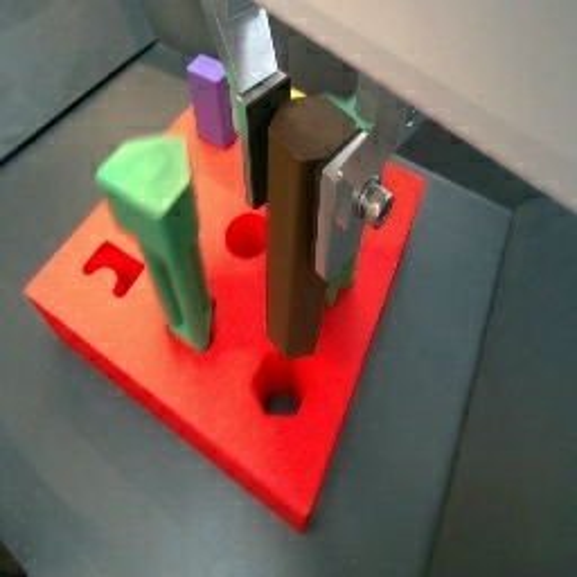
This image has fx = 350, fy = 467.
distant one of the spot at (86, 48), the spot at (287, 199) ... The spot at (86, 48).
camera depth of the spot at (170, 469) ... 24.5 centimetres.
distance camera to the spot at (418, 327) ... 29.6 centimetres.
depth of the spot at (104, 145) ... 40.1 centimetres.
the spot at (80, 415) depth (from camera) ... 26.1 centimetres.
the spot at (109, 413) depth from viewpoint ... 26.2 centimetres.
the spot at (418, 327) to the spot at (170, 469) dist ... 21.2 centimetres.
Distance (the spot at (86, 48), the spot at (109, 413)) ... 37.0 centimetres.
